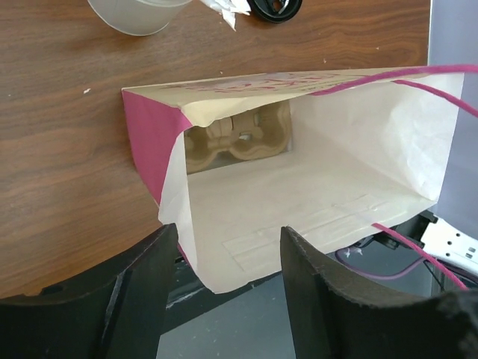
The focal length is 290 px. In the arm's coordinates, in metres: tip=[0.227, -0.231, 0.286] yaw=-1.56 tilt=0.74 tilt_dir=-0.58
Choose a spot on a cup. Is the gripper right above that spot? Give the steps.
Cup: pixel (137, 18)
Going straight down, the gripper lands at: (141, 154)
Offset right in the image ≈ -0.005 m
Offset up in the image ≈ 0.145 m
Image right, in the arm's axes = (cos(yaw), sin(yaw)) = (cos(-1.56), sin(-1.56)) = (0.011, -1.000)
Image up, in the arm's axes = (-sin(yaw), cos(yaw)) = (1.000, 0.011)
Move = offset right · image right + offset up · image up = -0.005 · (0.011, -1.000) + 0.145 · (1.000, 0.011) = (0.145, 0.007) m
Goal = tip + move = (0.227, -0.231) + (0.145, 0.007) = (0.372, -0.224) m
Length of the move = √(0.145² + 0.007²) = 0.145 m
Lined up (within 0.02 m)? 0.145 ≥ 0.02, so no
